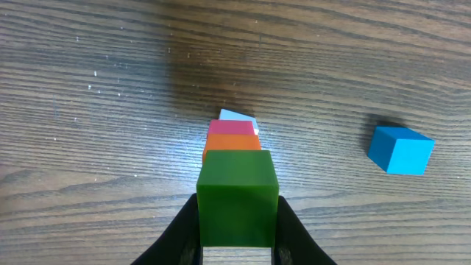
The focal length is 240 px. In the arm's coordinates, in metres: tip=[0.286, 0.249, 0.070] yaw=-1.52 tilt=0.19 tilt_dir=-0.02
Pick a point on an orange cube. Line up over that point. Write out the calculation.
Orange cube: pixel (232, 143)
Where the gripper would land: (235, 209)
Offset right in the image ≈ -0.002 m
Offset up in the image ≈ 0.021 m
Image right, in the arm's axes = (cos(yaw), sin(yaw)) = (cos(-1.52), sin(-1.52)) = (0.051, -0.999)
Image up, in the arm's axes = (-sin(yaw), cos(yaw)) = (0.999, 0.051)
Move = offset right × image right + offset up × image up = -0.002 × (0.051, -0.999) + 0.021 × (0.999, 0.051) = (0.021, 0.003) m
Goal = tip + move = (0.286, 0.249) + (0.021, 0.003) = (0.307, 0.252) m
Distance to move = √(0.021² + 0.003²) = 0.021 m
Already lined up (within 0.02 m)? 0.021 ≥ 0.02, so no
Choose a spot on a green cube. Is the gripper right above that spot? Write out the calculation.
Green cube: pixel (237, 199)
Where the gripper would land: (235, 209)
Offset right in the image ≈ 0.000 m
Offset up in the image ≈ 0.017 m
Image right, in the arm's axes = (cos(yaw), sin(yaw)) = (cos(-1.52), sin(-1.52)) = (0.051, -0.999)
Image up, in the arm's axes = (-sin(yaw), cos(yaw)) = (0.999, 0.051)
Move = offset right × image right + offset up × image up = 0.000 × (0.051, -0.999) + 0.017 × (0.999, 0.051) = (0.017, 0.001) m
Goal = tip + move = (0.286, 0.249) + (0.017, 0.001) = (0.303, 0.250) m
Distance to move = √(0.017² + 0.001²) = 0.017 m
Lined up (within 0.02 m)? 0.017 < 0.02, so yes
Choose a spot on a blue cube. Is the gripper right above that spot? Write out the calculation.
Blue cube: pixel (399, 149)
Where the gripper would land: (235, 209)
Offset right in the image ≈ 0.108 m
Offset up in the image ≈ 0.005 m
Image right, in the arm's axes = (cos(yaw), sin(yaw)) = (cos(-1.52), sin(-1.52)) = (0.051, -0.999)
Image up, in the arm's axes = (-sin(yaw), cos(yaw)) = (0.999, 0.051)
Move = offset right × image right + offset up × image up = 0.108 × (0.051, -0.999) + 0.005 × (0.999, 0.051) = (0.011, -0.108) m
Goal = tip + move = (0.286, 0.249) + (0.011, -0.108) = (0.297, 0.141) m
Distance to move = √(0.011² + (-0.108)²) = 0.109 m
Lined up (within 0.02 m)? 0.109 ≥ 0.02, so no
